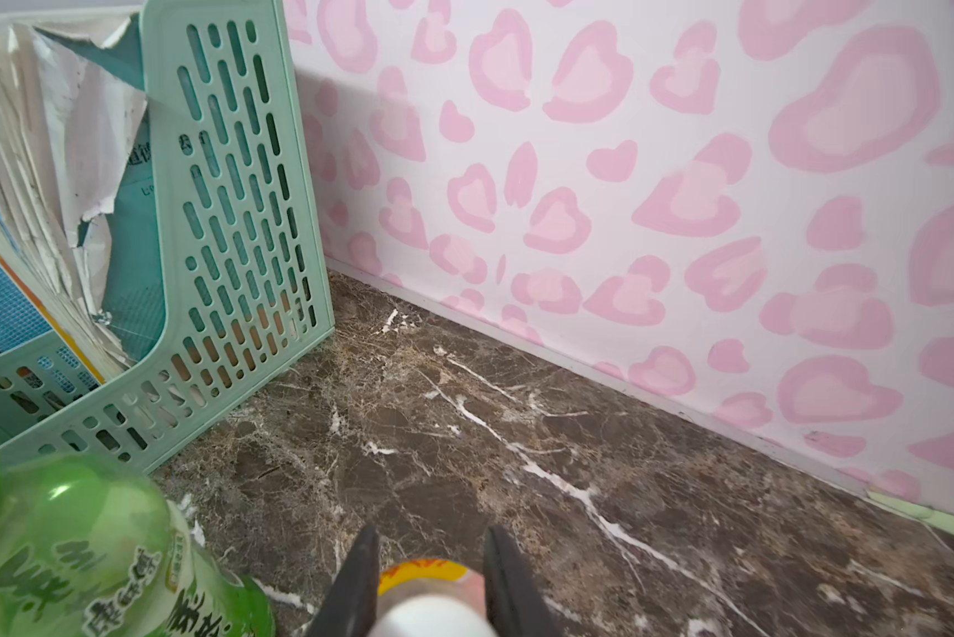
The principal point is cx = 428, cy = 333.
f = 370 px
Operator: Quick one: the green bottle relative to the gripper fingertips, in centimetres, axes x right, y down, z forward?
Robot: -9.9, 0.6, 0.2
